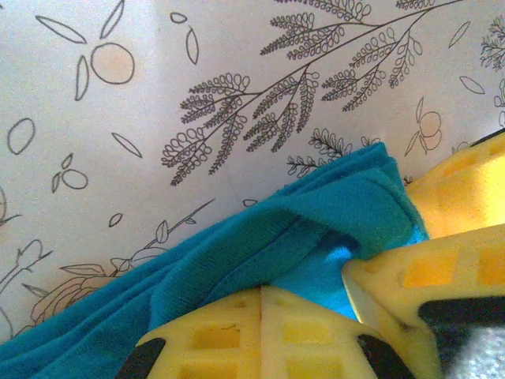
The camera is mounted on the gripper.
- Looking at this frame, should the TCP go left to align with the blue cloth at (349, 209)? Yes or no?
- no
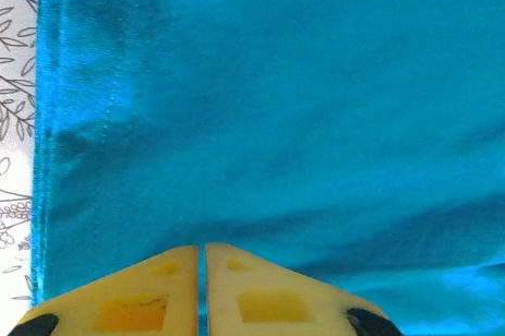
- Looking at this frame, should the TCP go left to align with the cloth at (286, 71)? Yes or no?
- no
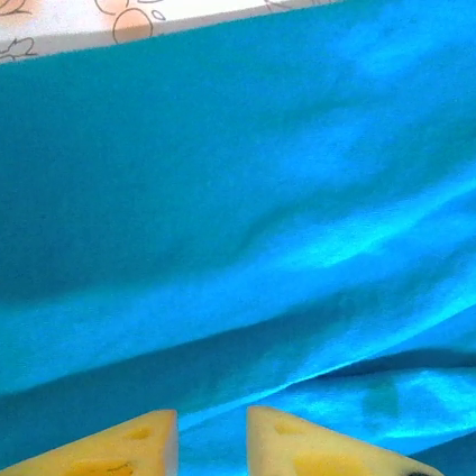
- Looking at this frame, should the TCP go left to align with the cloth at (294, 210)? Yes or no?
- no
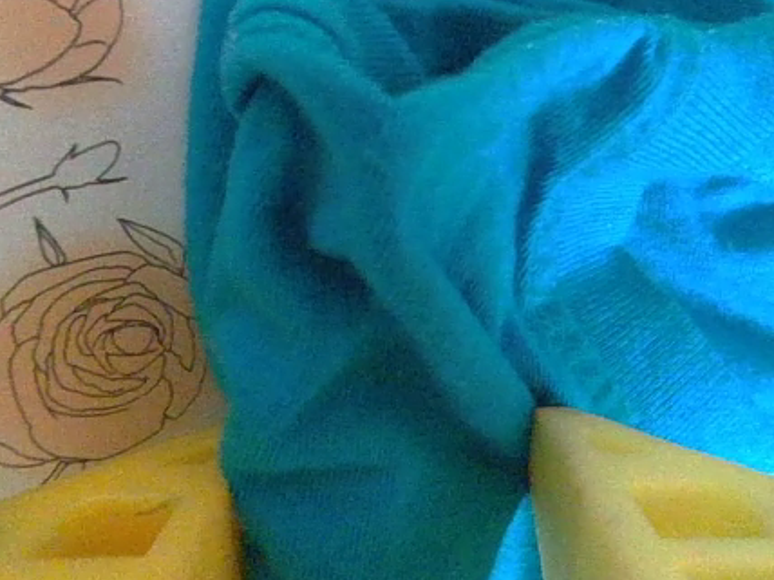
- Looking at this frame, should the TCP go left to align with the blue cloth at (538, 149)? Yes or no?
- no
